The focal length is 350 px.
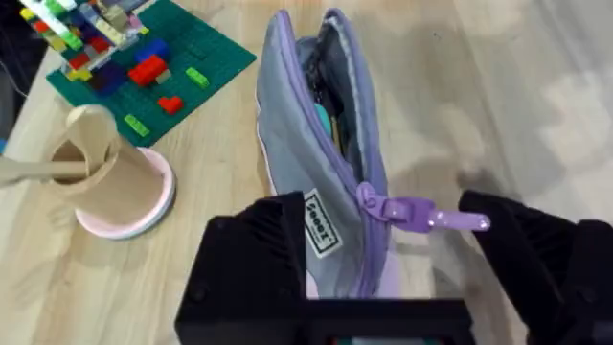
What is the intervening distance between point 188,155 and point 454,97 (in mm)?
246

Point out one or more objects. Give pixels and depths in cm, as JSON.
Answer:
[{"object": "bag", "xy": [317, 144], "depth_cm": 19.2}]

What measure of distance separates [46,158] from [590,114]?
428 millimetres

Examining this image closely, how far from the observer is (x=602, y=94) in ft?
1.003

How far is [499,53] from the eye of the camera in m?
0.337

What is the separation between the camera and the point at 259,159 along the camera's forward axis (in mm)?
303

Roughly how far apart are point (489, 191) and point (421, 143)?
0.213 ft

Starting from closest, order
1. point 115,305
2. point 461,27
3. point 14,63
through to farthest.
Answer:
point 115,305 < point 461,27 < point 14,63

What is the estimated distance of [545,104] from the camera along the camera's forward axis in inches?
12.05

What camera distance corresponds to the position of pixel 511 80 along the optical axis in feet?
1.054

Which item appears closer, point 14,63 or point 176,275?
point 176,275

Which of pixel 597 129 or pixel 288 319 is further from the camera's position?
pixel 597 129

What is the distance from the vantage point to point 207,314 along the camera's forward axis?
9.2 centimetres

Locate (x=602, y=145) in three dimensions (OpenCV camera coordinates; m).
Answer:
(0.244, -0.025, 0.284)

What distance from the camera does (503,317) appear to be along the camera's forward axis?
23.3 centimetres

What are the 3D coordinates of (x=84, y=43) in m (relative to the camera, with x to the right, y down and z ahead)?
(-0.187, -0.113, 0.297)

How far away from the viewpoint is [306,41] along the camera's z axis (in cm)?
28.6

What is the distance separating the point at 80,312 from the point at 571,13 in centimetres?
51.5
